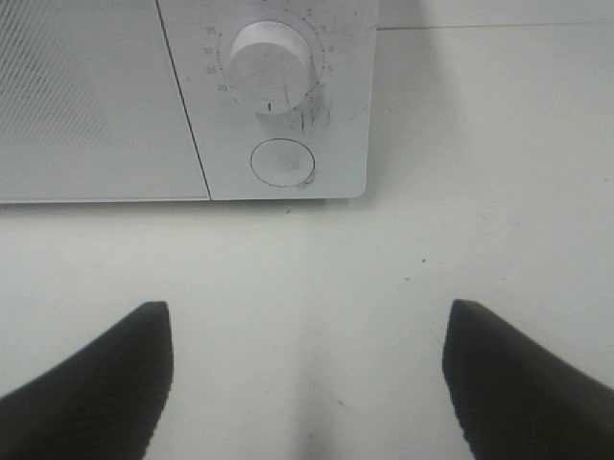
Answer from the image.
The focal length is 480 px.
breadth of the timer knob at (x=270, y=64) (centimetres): 3.5
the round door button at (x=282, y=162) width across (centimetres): 3.4
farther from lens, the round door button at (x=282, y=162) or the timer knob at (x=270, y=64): round door button
